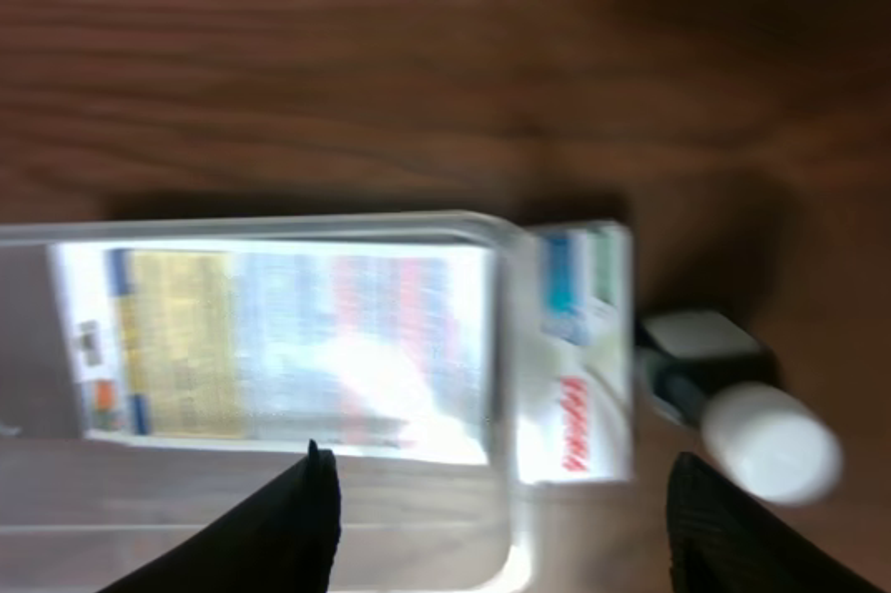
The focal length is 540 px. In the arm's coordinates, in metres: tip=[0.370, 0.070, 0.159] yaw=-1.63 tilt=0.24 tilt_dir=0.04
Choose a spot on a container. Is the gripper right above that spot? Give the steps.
Container: at (92, 505)
Where the gripper would land: (511, 315)
Offset right in the picture ≈ -0.232 m
Offset up in the picture ≈ -0.119 m
Picture right, in the arm's axes = (cos(yaw), sin(yaw)) = (cos(-1.63), sin(-1.63)) = (-0.059, -0.998)
Picture up, in the arm's axes = (-sin(yaw), cos(yaw)) = (0.998, -0.059)
Move = offset right × picture right + offset up × picture up = -0.232 × (-0.059, -0.998) + (-0.119) × (0.998, -0.059) = (-0.105, 0.239) m
New position = tip + move = (0.370, 0.070) + (-0.105, 0.239) = (0.265, 0.309) m
Length of the move = √((-0.105)² + 0.239²) = 0.261 m
Lined up (within 0.02 m)? 0.261 ≥ 0.02, so no
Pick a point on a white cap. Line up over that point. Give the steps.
White cap: at (770, 442)
Where the gripper would land: (511, 315)
Offset right in the picture ≈ 0.077 m
Offset up in the picture ≈ -0.018 m
Picture right, in the arm's axes = (cos(yaw), sin(yaw)) = (cos(-1.63), sin(-1.63)) = (-0.059, -0.998)
Picture up, in the arm's axes = (-sin(yaw), cos(yaw)) = (0.998, -0.059)
Move = offset right × picture right + offset up × picture up = 0.077 × (-0.059, -0.998) + (-0.018) × (0.998, -0.059) = (-0.023, -0.076) m
New position = tip + move = (0.370, 0.070) + (-0.023, -0.076) = (0.347, -0.006) m
Length of the move = √((-0.023)² + (-0.076)²) = 0.079 m
Already lined up (within 0.02 m)? 0.079 ≥ 0.02, so no
